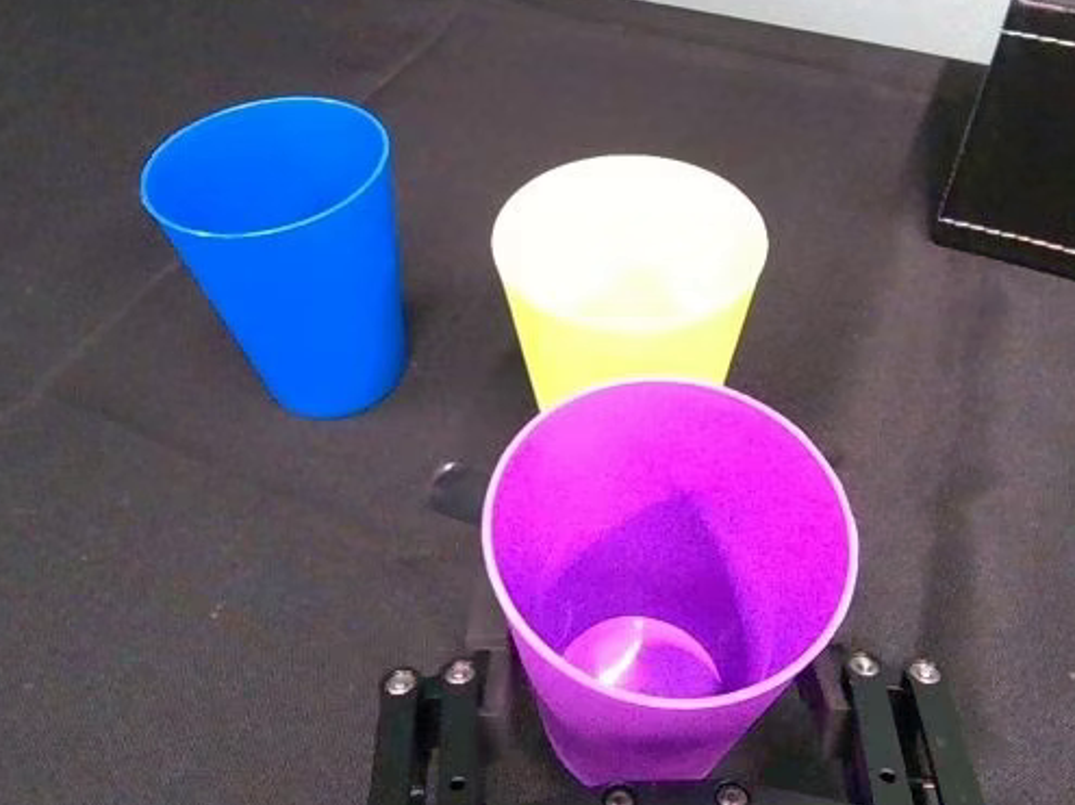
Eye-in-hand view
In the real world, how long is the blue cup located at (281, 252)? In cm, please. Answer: 9.2 centimeters.
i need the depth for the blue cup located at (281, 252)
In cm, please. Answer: 21.1 centimeters.
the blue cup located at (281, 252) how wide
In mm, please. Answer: 54 millimeters.
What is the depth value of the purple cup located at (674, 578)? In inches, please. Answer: 7.5 inches.
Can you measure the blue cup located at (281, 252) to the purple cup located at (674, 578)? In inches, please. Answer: 4.8 inches.
